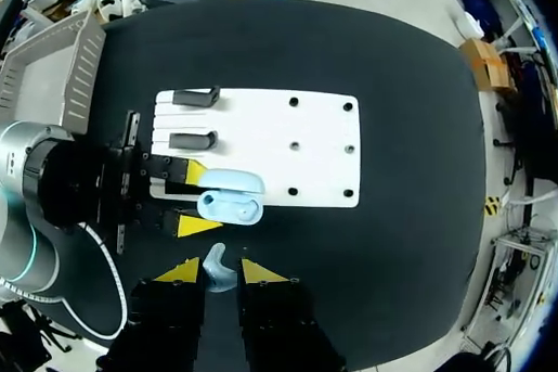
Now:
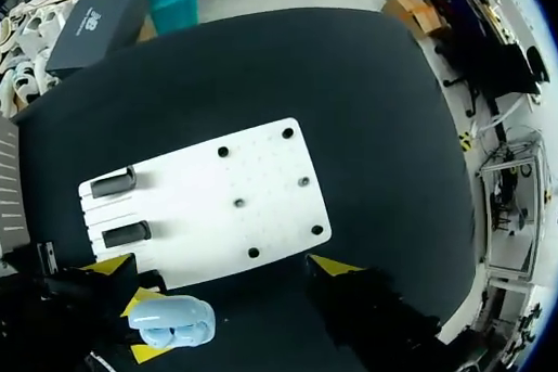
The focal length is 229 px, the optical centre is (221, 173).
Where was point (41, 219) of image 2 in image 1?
[106, 115]
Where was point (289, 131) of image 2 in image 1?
[350, 106]
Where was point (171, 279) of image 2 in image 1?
hidden
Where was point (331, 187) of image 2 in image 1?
[369, 165]
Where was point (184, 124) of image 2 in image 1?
[267, 71]
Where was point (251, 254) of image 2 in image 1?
[291, 192]
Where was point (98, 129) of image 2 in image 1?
[188, 53]
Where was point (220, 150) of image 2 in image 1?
[292, 99]
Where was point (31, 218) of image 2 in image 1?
[94, 113]
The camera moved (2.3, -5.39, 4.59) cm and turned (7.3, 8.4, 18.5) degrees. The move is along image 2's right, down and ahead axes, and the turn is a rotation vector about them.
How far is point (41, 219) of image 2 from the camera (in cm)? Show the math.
Same point in image 1: (106, 115)
Lens distortion: too large to triangulate
Depth by eye ≈ 27.2 cm
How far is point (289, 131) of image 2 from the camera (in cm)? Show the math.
Same point in image 1: (350, 106)
Lens distortion: too large to triangulate
Depth by eye ≈ 25.6 cm
